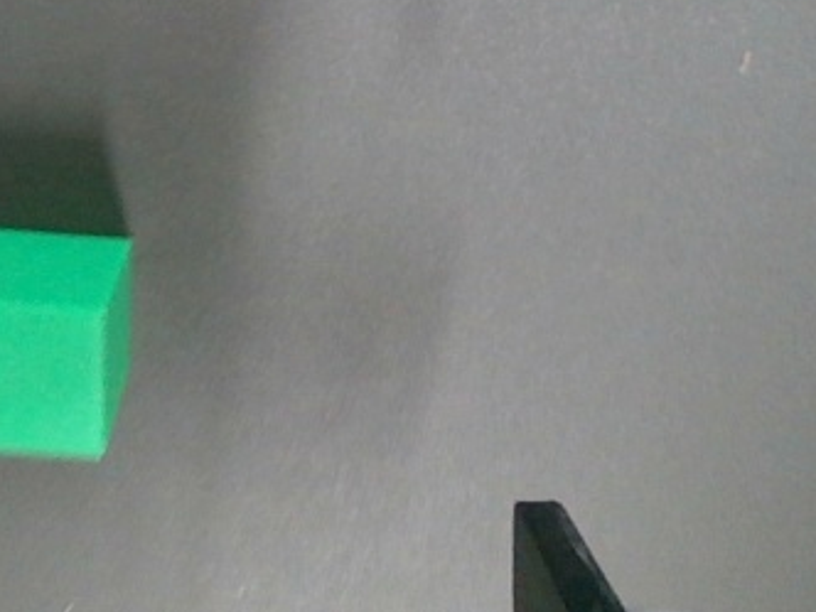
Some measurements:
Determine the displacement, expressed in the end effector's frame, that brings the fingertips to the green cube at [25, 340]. 0.042 meters left / 0.035 meters up / 0.023 meters forward
